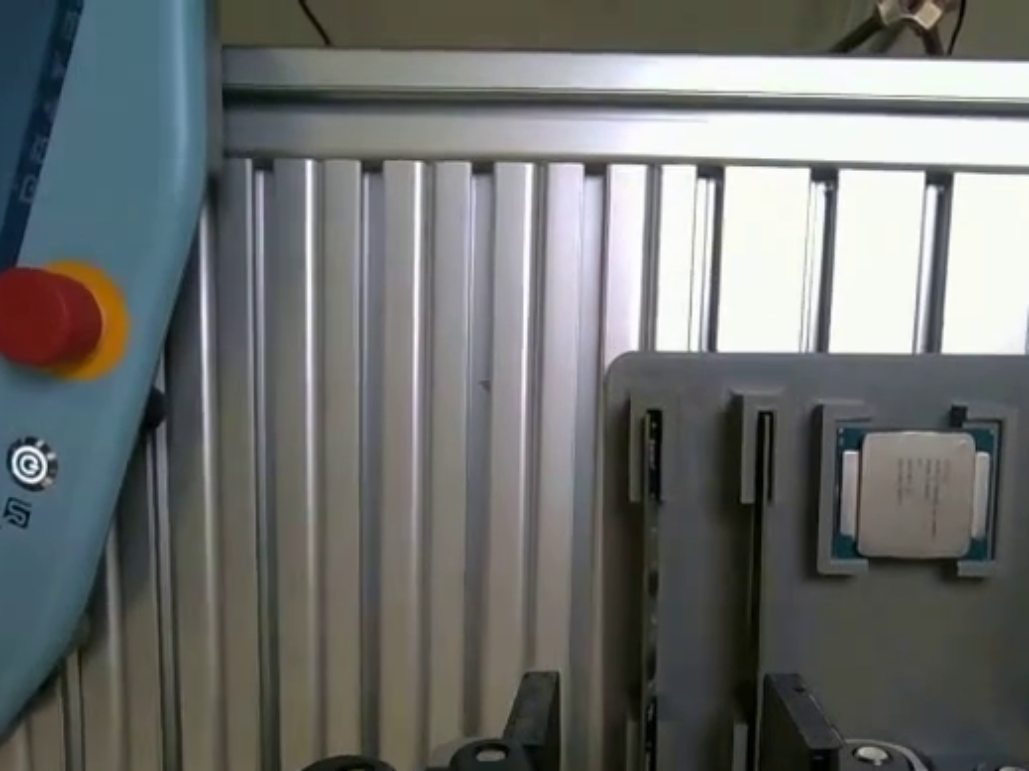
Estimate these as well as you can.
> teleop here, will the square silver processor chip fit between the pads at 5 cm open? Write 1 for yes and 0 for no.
1
